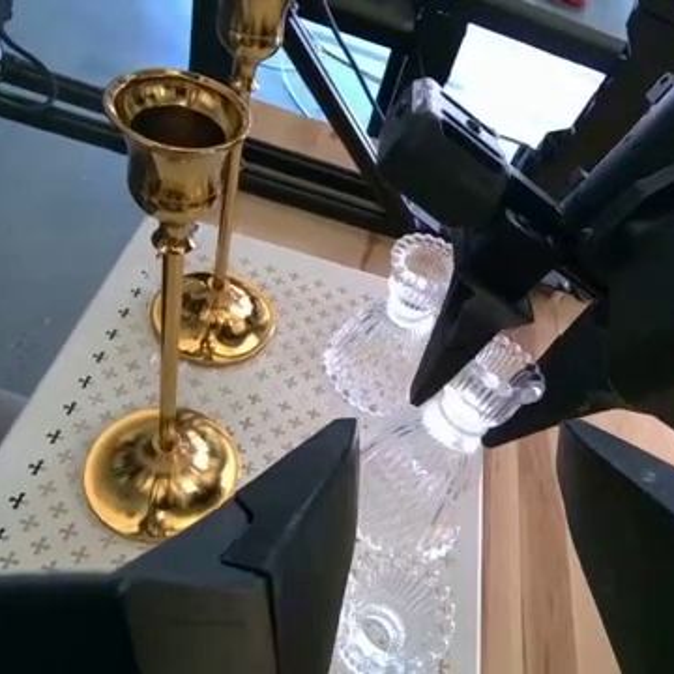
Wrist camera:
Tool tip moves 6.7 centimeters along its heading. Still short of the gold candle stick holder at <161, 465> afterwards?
yes
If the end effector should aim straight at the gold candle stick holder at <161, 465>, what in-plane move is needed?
left 12.1 centimeters, down 9.0 centimeters
